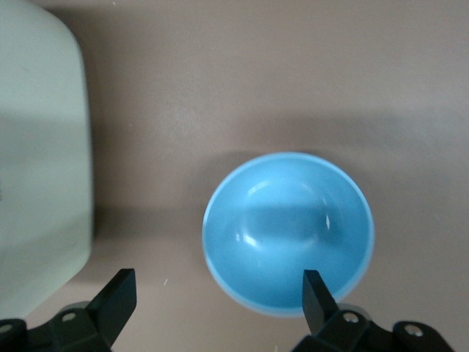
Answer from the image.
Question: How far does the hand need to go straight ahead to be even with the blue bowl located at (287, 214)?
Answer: 0.100m.

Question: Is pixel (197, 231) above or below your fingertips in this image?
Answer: Above.

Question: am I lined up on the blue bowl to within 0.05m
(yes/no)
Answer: No.

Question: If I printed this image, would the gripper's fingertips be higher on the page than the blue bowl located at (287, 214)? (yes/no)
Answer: No.

